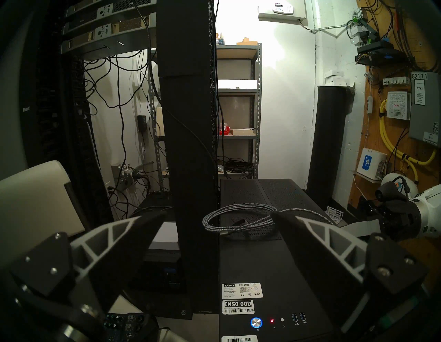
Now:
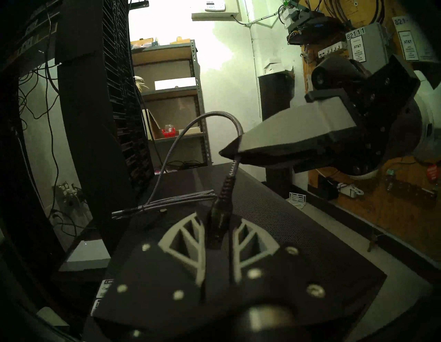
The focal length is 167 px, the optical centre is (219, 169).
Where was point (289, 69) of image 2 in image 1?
[351, 85]
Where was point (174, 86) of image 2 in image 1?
[235, 87]
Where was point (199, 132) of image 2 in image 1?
[251, 134]
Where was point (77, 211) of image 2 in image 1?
[129, 189]
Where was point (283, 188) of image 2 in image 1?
[324, 201]
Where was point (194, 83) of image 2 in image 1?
[255, 87]
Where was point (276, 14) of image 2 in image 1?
[343, 27]
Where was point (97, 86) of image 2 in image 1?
[202, 109]
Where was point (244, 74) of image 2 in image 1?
[303, 80]
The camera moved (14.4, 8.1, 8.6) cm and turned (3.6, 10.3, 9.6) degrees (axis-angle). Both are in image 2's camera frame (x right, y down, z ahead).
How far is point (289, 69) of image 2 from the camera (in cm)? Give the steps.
Same point in image 1: (351, 85)
Lens distortion: too large to triangulate
Depth by eye ≈ 140.7 cm
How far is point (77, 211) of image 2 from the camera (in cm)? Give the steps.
Same point in image 1: (129, 189)
Lens distortion: too large to triangulate
Depth by eye ≈ 113.4 cm
